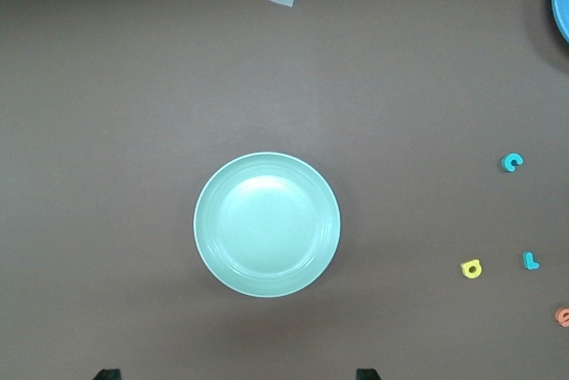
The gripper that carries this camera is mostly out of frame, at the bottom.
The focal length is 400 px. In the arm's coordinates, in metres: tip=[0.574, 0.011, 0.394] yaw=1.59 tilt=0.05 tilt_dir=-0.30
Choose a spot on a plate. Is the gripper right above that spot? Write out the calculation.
Plate: pixel (267, 210)
Going straight down, the gripper lands at: (262, 235)
Offset right in the picture ≈ 0.008 m
Offset up in the picture ≈ 0.034 m
Picture right, in the arm's axes = (cos(yaw), sin(yaw)) = (cos(1.59), sin(1.59)) = (-0.019, 1.000)
Picture up, in the arm's axes = (-sin(yaw), cos(yaw)) = (-1.000, -0.019)
Move = offset right × picture right + offset up × picture up = 0.008 × (-0.019, 1.000) + 0.034 × (-1.000, -0.019) = (-0.034, 0.007) m
Goal = tip + move = (0.574, 0.011) + (-0.034, 0.007) = (0.540, 0.018) m
Distance to move = √((-0.034)² + 0.007²) = 0.035 m
Lined up (within 0.02 m)? 0.035 ≥ 0.02, so no
